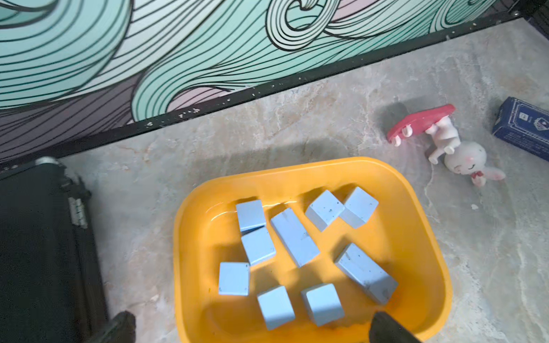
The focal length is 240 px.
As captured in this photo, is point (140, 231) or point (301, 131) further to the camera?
point (301, 131)

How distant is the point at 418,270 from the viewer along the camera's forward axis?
0.250 metres

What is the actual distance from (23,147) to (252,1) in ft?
1.244

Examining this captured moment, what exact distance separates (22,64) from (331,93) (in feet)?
1.310

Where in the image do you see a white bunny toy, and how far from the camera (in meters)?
(459, 153), 0.324 meters

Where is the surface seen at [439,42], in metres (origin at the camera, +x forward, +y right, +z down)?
(0.465, 0.288, -0.212)

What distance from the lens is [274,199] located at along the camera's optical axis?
11.85 inches

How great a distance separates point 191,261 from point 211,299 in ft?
0.159

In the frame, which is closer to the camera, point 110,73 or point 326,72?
point 110,73

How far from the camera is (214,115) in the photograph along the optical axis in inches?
14.13

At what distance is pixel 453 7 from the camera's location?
0.475m

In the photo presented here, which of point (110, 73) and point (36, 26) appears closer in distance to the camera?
point (36, 26)

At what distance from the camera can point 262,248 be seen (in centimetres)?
25.3

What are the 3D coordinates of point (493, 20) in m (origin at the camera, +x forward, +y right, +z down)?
(0.517, 0.416, -0.271)

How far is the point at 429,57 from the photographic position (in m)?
0.440

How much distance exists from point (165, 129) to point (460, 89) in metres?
0.464

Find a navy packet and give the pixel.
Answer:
(535, 131)

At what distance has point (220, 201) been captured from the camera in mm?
274

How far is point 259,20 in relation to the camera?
13.15 inches
